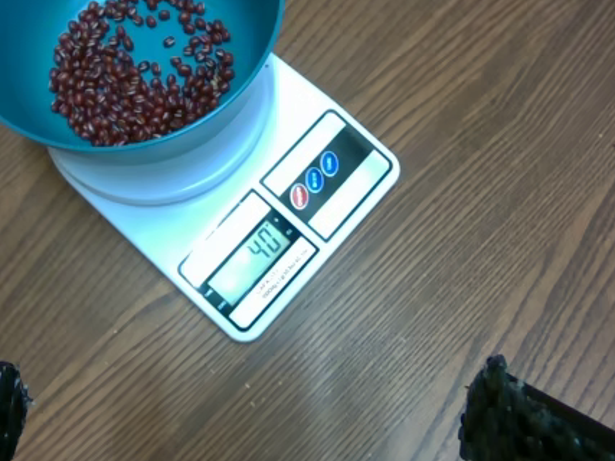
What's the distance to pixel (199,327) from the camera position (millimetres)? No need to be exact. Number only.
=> 282
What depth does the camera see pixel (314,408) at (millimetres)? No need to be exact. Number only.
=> 278
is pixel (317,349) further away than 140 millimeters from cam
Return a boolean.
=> true
